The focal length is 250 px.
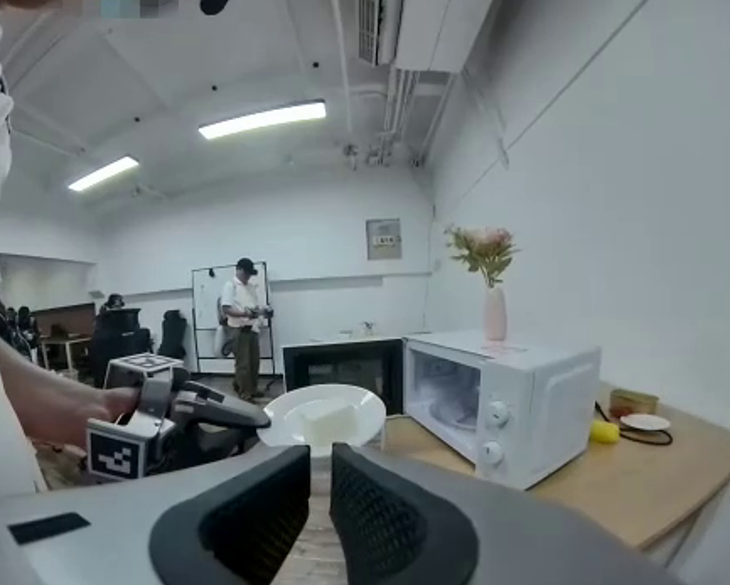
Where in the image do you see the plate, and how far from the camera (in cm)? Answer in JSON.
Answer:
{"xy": [284, 423], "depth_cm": 25.7}

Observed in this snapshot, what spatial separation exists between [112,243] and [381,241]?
4365 mm

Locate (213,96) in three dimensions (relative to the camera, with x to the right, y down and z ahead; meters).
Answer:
(-1.454, -2.070, 2.013)

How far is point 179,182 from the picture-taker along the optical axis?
302.5cm

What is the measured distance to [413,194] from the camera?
339.6 cm

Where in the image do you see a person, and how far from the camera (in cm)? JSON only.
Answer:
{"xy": [245, 327], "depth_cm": 262.6}

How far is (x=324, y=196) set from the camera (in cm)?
328.6

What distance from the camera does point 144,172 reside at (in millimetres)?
2640

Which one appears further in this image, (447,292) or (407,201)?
(407,201)

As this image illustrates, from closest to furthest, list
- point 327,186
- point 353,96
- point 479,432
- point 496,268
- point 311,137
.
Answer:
point 479,432
point 496,268
point 353,96
point 311,137
point 327,186

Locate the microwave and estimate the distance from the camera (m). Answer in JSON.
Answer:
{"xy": [506, 402], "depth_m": 0.366}

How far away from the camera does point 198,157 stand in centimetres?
271.5

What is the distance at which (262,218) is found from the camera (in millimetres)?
3200

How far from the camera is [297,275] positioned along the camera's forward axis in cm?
321.3

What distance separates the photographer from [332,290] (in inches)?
128.10

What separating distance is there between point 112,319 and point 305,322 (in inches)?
88.87

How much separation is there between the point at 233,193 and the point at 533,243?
349.8 cm

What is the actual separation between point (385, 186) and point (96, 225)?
15.954ft

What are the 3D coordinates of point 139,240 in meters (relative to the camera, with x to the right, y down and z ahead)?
(-3.470, -0.919, 3.045)

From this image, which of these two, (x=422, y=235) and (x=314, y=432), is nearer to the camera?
(x=314, y=432)
